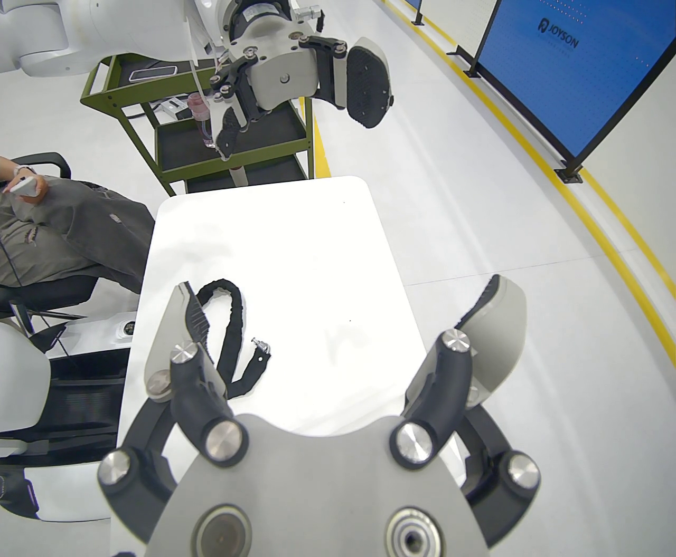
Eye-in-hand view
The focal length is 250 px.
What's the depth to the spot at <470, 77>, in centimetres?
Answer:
The spot at <470, 77> sits about 230cm away.
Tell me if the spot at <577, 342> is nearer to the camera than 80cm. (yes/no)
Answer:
No
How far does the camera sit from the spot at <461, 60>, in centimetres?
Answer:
Around 245cm.
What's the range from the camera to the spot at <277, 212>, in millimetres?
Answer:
Somewhere near 684mm.
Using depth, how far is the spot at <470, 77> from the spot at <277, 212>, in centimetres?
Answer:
Roughly 282cm.
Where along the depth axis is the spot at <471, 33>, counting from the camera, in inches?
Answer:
That's 87in.
